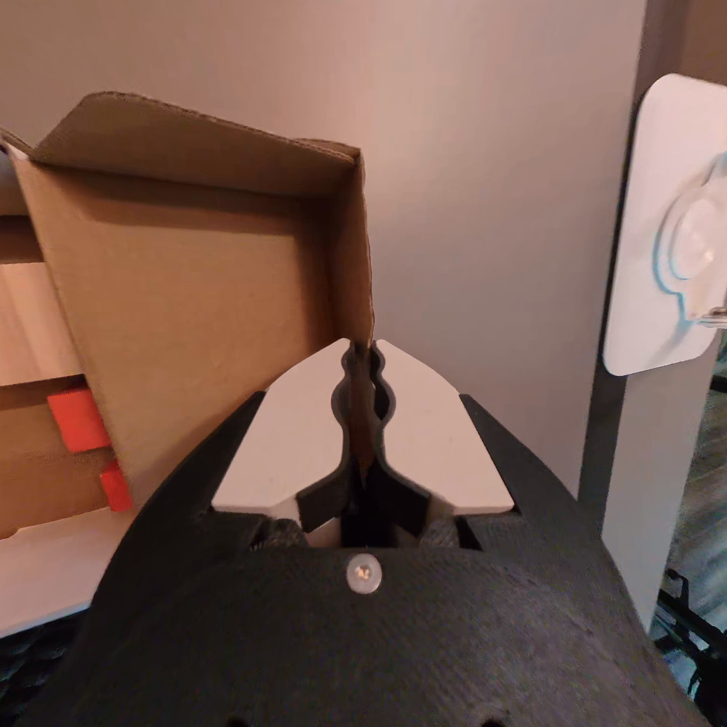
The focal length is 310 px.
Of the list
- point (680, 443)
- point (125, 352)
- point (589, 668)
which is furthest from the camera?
point (680, 443)

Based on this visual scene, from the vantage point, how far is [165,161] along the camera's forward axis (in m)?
0.096

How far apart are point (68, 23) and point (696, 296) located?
461mm

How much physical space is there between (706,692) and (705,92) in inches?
117.75

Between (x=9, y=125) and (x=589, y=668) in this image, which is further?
(x=9, y=125)

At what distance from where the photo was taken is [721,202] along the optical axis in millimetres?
265

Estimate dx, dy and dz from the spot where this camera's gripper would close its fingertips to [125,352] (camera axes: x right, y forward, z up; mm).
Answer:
(-82, -40, -4)

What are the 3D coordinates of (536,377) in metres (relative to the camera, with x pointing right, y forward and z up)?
(0.141, 0.247, -0.012)

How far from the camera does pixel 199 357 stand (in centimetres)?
11.9

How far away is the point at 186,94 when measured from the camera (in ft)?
0.439

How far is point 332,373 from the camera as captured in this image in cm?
10.4

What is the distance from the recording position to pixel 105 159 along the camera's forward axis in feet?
0.297

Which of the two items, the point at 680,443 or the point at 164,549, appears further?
the point at 680,443

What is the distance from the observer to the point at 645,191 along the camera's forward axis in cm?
23.6

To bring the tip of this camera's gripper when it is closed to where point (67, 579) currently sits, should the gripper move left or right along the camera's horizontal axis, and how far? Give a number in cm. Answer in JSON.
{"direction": "left", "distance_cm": 11.8}

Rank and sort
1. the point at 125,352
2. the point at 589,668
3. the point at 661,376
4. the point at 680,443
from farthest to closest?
the point at 680,443 > the point at 661,376 > the point at 125,352 > the point at 589,668

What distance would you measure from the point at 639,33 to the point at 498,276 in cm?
18.8

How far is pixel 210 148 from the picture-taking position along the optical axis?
0.094 metres

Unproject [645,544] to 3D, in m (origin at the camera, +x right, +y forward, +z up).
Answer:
(0.350, 0.379, -0.225)

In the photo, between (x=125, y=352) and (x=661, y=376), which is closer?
(x=125, y=352)

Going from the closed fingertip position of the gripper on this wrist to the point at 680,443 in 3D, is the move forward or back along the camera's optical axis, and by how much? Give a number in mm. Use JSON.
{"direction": "forward", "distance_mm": 205}

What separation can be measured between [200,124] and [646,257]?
32.8 cm

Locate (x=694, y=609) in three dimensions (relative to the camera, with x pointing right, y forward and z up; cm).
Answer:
(261.0, 240.5, -193.9)

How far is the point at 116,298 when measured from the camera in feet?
0.334

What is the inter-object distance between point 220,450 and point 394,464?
0.143ft

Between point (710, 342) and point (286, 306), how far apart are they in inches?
17.09

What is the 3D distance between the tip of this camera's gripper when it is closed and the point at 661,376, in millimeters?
342
